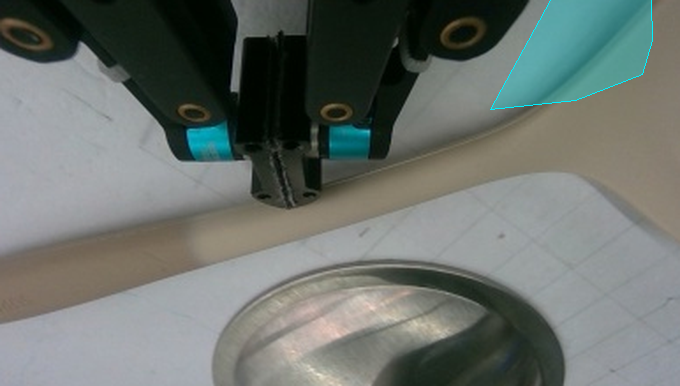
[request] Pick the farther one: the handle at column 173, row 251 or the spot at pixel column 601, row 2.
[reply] The handle at column 173, row 251
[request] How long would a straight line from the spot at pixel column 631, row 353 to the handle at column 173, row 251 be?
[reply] 168 mm
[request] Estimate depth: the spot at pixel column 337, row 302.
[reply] 140 mm
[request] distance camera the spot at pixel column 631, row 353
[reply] 147 mm
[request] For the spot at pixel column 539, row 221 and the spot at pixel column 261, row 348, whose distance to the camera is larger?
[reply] The spot at pixel column 261, row 348
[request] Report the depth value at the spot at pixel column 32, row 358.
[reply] 169 mm
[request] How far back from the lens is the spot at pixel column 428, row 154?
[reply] 100 mm
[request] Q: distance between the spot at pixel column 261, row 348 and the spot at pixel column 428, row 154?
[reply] 106 mm
